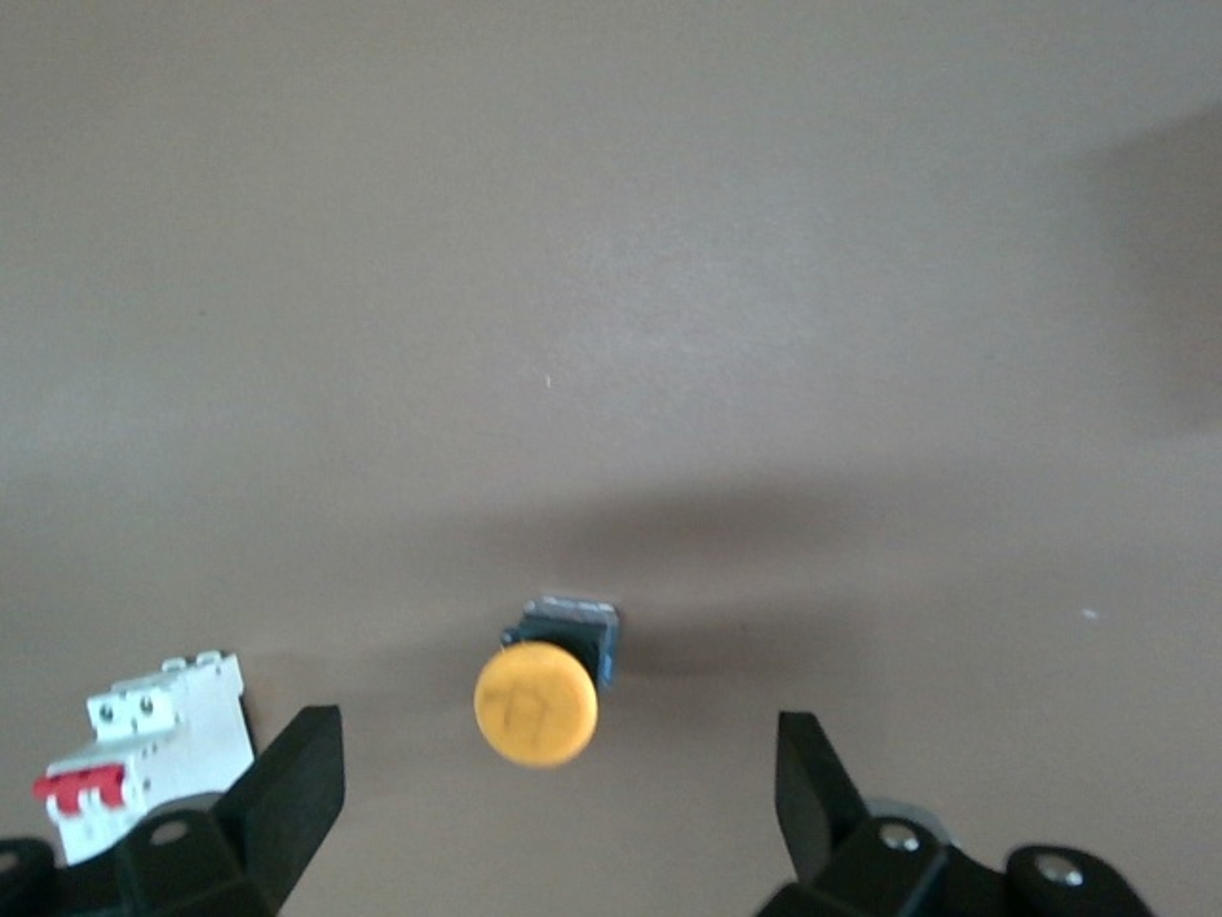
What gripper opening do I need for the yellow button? about 39 millimeters
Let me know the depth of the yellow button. about 231 millimeters
